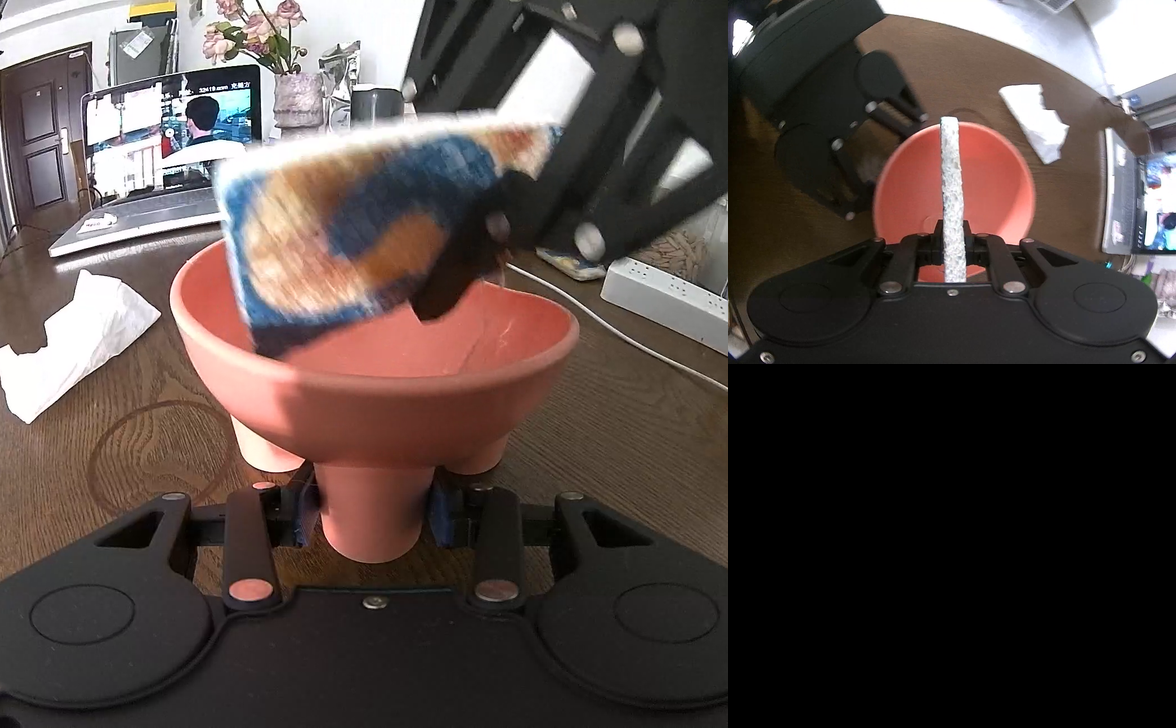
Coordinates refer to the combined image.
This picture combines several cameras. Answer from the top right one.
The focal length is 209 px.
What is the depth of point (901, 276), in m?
0.064
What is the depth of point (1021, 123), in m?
0.342
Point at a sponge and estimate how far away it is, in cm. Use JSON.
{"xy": [952, 179], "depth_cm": 11.5}
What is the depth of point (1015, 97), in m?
0.345
